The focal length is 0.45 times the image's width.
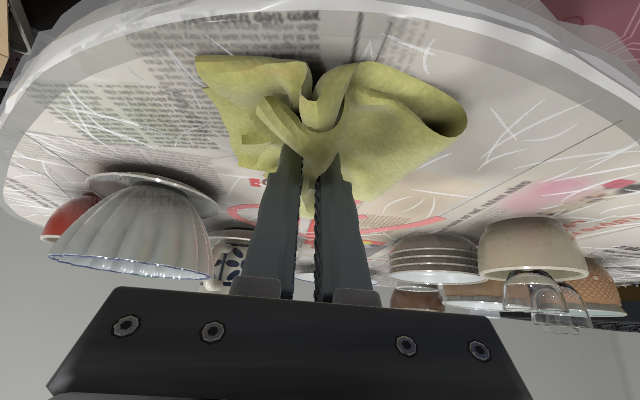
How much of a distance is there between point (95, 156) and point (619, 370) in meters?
2.411

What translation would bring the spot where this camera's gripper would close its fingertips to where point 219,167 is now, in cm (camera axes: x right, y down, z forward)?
(-6.3, 0.1, 3.7)

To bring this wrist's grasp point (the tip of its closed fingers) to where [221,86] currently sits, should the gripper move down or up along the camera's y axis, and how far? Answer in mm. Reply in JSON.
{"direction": "up", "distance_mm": 21}

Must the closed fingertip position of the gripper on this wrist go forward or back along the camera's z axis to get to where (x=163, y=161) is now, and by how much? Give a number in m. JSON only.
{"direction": "forward", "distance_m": 0.035}

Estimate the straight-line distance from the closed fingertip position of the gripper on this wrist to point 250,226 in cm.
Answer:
19.5

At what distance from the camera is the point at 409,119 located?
0.387 feet

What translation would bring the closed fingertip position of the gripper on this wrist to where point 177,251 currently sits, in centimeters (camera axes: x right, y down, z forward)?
(-8.8, 5.8, 3.0)

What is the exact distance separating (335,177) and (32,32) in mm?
332

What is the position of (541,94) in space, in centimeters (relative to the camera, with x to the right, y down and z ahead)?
(8.9, -4.2, 11.9)

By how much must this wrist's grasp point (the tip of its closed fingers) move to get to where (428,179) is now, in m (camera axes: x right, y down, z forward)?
(0.078, 0.010, 0.030)

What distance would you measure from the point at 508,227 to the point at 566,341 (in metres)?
1.858

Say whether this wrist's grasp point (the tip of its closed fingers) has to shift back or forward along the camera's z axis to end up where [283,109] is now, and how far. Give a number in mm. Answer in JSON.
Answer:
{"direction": "back", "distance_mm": 52}

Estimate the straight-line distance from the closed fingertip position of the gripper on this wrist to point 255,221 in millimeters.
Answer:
172

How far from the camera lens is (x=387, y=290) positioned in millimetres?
1354

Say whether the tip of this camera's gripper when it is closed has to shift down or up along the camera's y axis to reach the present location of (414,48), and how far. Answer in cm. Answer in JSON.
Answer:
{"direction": "up", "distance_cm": 2.9}

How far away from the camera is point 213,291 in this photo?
0.312 m

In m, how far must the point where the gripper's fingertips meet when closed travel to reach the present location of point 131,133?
0.104

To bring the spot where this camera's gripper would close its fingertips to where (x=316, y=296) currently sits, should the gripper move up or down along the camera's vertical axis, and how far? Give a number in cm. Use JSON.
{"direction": "down", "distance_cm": 5.3}

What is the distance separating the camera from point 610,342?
1624mm

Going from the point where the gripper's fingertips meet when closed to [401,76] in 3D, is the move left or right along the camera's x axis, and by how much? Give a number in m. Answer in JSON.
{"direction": "right", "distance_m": 0.037}
